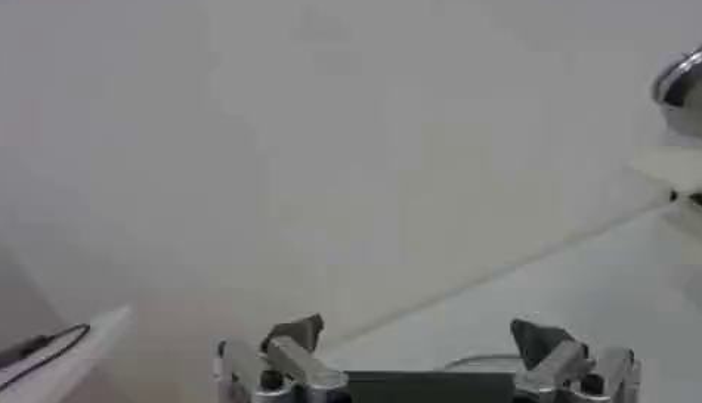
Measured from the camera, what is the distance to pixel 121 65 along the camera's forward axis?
2.021ft

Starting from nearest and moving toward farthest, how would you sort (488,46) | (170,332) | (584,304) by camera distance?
(584,304) → (488,46) → (170,332)

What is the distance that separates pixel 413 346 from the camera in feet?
2.050

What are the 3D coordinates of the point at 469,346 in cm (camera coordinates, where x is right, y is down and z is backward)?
(14.2, 17.2, -56.8)

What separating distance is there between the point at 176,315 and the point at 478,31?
1.873 feet

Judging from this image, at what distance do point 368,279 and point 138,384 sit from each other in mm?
403

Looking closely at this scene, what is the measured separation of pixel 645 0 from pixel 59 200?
0.779 metres

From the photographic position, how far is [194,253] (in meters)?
0.697

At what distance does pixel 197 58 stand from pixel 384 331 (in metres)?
0.437

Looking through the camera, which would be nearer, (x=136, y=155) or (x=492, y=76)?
(x=492, y=76)

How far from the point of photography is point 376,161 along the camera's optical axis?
2.078 ft

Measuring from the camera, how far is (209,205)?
67.1 centimetres

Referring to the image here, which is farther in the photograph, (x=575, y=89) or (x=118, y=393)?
(x=118, y=393)

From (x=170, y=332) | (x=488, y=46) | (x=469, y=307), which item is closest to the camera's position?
(x=488, y=46)

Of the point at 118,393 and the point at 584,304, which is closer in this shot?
the point at 584,304

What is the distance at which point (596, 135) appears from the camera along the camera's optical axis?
597 mm

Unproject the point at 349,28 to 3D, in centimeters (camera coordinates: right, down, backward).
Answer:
(0.0, -20.5, -58.1)

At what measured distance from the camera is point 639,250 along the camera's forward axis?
55.7cm

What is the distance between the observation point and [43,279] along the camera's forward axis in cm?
72.6

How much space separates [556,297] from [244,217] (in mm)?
414

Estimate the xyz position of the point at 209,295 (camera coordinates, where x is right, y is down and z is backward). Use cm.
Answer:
(-20.1, 13.6, -71.9)

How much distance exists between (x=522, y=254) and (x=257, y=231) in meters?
0.366

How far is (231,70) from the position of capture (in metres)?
0.608
